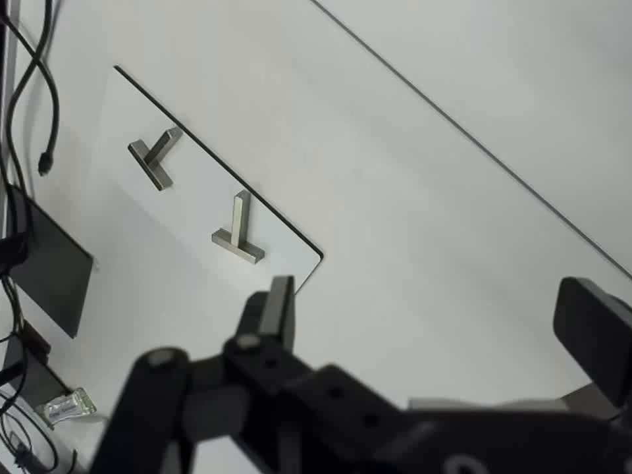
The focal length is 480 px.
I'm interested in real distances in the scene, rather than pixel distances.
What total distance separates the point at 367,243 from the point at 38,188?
0.560m

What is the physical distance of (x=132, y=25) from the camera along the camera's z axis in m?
0.500

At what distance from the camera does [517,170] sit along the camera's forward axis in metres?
0.349

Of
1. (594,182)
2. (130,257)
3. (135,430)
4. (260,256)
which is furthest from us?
(130,257)

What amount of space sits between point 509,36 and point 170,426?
1.052 feet

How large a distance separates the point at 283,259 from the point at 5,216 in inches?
23.44

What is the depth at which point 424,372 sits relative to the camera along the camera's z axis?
47.9 centimetres

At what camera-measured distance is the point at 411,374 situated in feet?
1.607

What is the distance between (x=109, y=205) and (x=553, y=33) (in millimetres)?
568

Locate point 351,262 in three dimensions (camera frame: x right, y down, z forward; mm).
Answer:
(35, 25, 471)

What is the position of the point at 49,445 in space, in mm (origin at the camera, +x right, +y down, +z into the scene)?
(-712, 557, 1319)

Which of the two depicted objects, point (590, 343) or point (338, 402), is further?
point (590, 343)

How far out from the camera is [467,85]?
34.3 centimetres

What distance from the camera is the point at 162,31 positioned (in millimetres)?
482

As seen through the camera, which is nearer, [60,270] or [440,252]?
[440,252]

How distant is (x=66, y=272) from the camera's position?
2.716 feet

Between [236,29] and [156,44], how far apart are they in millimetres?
110

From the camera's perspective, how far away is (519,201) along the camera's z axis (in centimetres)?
35.8

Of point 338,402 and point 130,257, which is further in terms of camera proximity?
point 130,257

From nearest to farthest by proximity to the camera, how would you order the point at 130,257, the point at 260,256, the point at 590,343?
the point at 590,343 → the point at 260,256 → the point at 130,257

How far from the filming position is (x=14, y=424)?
1.413m

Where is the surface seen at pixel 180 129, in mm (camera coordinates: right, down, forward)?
(-145, -115, 521)

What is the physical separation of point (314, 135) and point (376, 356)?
0.780 ft
